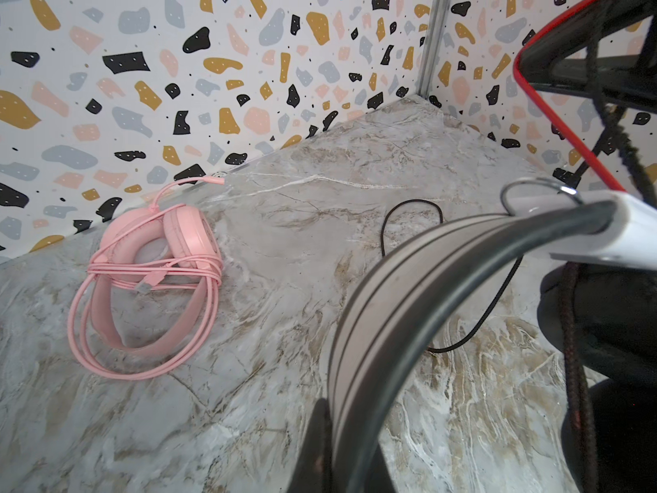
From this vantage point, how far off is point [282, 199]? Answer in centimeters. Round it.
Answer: 55 centimeters.
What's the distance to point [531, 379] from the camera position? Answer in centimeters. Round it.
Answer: The camera is 34 centimeters from point [531, 379].
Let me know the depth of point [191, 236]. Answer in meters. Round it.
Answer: The camera is 0.39 meters from point [191, 236].
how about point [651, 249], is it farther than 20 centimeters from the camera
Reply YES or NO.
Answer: NO
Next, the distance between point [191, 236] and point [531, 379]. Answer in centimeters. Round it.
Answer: Roughly 49 centimeters.
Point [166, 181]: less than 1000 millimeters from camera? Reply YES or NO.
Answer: YES
